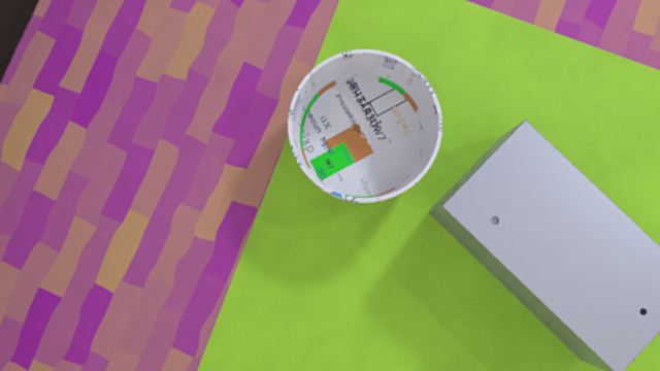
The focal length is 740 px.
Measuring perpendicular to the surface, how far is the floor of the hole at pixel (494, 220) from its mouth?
About 0.4 cm.
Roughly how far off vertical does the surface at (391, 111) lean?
About 90 degrees.
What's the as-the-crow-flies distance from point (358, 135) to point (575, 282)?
About 18.7 cm.
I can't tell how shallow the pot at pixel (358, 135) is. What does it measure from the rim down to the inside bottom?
About 5.5 cm.
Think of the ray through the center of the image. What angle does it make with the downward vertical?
About 5 degrees.
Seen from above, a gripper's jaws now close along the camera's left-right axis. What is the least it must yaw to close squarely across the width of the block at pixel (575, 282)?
About 45 degrees.
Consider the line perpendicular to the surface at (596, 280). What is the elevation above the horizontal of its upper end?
About 90 degrees.
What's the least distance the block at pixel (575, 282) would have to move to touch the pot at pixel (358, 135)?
About 2.2 cm.
